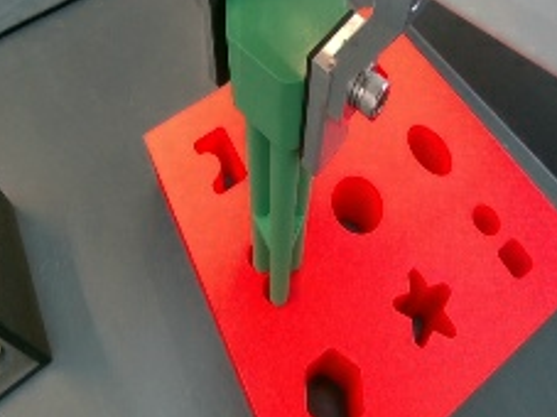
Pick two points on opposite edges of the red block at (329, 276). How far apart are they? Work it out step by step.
True span ≈ 23.3 cm
Edges: (216, 323), (539, 191)
Span in the image = √((539 − 216)² + (323 − 191)²) = 349 px
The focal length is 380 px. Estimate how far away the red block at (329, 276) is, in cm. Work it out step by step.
Distance from the camera = focal length × true span ÷ span in the image = 380 × 23.3 ÷ 349 = 25.4 cm
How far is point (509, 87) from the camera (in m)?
0.334
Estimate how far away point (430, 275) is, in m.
0.243
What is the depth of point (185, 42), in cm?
40.5
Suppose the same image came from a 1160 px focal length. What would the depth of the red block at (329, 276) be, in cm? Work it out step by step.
Distance from the camera = focal length × true span ÷ span in the image = 1160 × 23.3 ÷ 349 = 77.4 cm
